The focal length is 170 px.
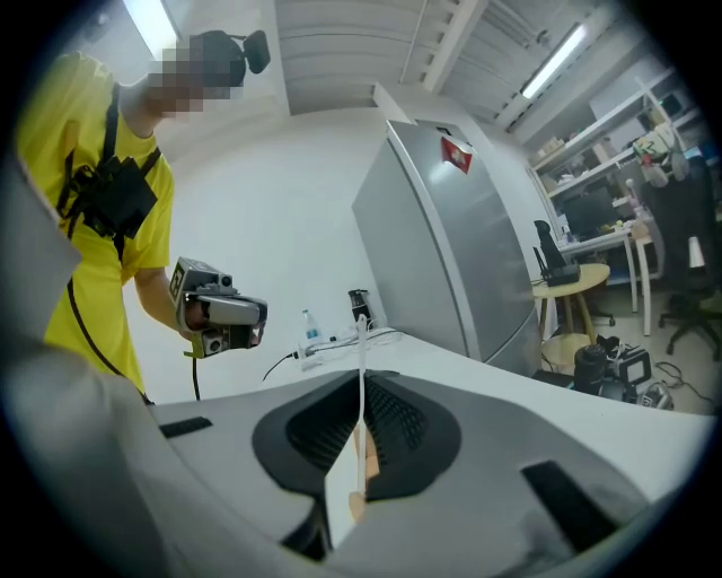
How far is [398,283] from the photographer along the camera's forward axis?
726mm

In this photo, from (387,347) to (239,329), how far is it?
1.562 ft

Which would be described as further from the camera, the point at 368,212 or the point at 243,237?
the point at 243,237

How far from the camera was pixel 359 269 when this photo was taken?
100.5 cm

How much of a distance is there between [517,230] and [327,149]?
159.9 cm

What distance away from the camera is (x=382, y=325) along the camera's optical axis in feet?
3.177

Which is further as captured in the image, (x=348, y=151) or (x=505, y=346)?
(x=348, y=151)

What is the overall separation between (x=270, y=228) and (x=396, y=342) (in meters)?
0.962

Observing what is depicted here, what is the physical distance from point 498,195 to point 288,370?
115.3 centimetres

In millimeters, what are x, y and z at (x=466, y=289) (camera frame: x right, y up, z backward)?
(275, -3, -411)

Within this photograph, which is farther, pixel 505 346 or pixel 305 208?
pixel 305 208

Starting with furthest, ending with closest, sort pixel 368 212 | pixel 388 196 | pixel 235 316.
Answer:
pixel 368 212 > pixel 388 196 > pixel 235 316

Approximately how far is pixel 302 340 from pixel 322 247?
1.784 feet

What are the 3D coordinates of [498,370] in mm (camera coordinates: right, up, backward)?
(252, -153, -250)

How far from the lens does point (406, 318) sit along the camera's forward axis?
742 mm

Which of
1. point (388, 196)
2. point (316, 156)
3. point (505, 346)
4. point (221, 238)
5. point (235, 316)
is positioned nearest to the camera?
point (235, 316)

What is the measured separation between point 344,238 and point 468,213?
71.0cm

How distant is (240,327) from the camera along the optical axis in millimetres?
220

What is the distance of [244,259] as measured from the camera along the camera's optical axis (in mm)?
903

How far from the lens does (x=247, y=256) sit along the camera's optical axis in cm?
90.8

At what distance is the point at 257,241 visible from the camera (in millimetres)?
930

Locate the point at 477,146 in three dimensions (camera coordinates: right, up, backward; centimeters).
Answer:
(99.7, 123.0, -105.2)

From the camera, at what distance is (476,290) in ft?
1.393
